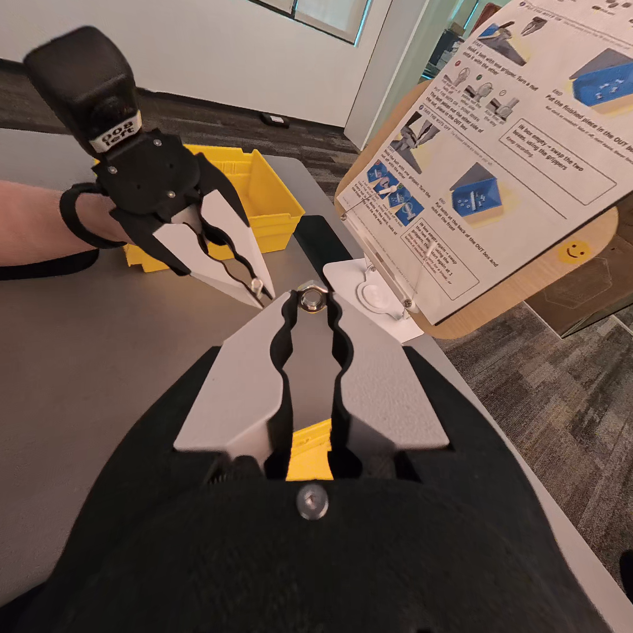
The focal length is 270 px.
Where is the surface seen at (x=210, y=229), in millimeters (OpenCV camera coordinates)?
(-90, -74, 225)

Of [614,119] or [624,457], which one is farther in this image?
[624,457]

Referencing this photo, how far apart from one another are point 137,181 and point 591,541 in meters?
2.075

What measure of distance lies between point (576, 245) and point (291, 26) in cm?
321.5

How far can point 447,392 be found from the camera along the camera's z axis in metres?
0.077

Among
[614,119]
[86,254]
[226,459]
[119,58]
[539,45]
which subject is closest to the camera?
[226,459]

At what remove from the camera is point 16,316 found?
33.5 centimetres

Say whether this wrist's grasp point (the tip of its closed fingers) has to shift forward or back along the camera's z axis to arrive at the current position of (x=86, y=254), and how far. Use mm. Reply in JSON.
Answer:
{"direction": "forward", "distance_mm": 237}

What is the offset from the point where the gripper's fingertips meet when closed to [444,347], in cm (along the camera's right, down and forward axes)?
(79.5, 20.7, 149.6)

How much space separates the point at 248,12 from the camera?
2111 mm

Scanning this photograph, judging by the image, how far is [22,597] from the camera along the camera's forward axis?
21.6 cm

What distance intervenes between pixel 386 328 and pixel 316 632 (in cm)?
52.1

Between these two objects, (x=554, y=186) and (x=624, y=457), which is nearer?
(x=554, y=186)

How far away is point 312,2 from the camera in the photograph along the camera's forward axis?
229.6 cm

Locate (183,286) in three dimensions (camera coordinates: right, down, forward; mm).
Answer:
(-220, -50, 440)

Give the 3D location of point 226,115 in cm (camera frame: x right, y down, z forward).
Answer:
(-85.5, -190.2, 251.0)

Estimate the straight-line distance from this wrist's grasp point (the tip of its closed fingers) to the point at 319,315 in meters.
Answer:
0.350

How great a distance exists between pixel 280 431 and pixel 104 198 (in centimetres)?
30.1

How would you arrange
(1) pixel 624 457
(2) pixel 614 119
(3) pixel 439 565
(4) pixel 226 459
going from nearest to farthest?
(3) pixel 439 565 < (4) pixel 226 459 < (2) pixel 614 119 < (1) pixel 624 457

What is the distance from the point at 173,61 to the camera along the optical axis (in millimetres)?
2123

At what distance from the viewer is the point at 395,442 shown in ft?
0.210

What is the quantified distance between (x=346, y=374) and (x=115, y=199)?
225 millimetres

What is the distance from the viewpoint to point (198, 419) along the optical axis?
70mm

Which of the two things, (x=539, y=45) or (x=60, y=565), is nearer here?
(x=60, y=565)

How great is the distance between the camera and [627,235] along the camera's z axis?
69.26 inches

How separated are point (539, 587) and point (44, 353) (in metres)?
0.461

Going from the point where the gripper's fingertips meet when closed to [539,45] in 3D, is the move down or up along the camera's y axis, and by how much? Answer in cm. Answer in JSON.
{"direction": "up", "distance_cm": 30.4}
